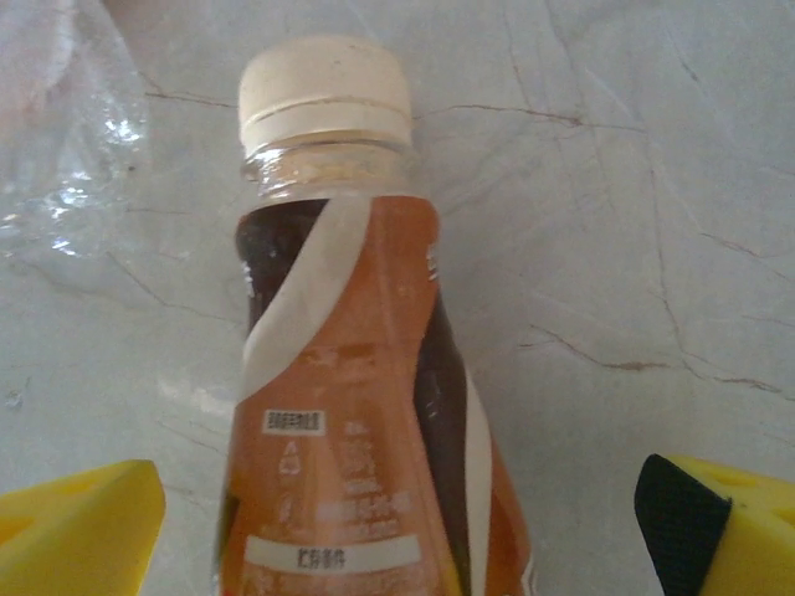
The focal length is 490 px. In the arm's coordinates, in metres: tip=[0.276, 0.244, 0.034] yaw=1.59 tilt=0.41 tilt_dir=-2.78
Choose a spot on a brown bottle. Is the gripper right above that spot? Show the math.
Brown bottle: pixel (354, 374)
Going straight down, the gripper lands at: (399, 483)
Gap right in the picture ≈ -0.003 m
Gap up in the picture ≈ 0.026 m
Picture right, in the arm's axes = (cos(yaw), sin(yaw)) = (cos(1.59), sin(1.59)) = (-0.019, 1.000)
Picture up, in the arm's axes = (-sin(yaw), cos(yaw)) = (-1.000, -0.019)
Move = gap right × picture right + gap up × picture up = -0.003 × (-0.019, 1.000) + 0.026 × (-1.000, -0.019) = (-0.026, -0.003) m
Goal = tip + move = (0.276, 0.244) + (-0.026, -0.003) = (0.250, 0.241) m
Length of the move = √((-0.026)² + (-0.003)²) = 0.026 m
Lined up (within 0.02 m)? 0.026 ≥ 0.02, so no
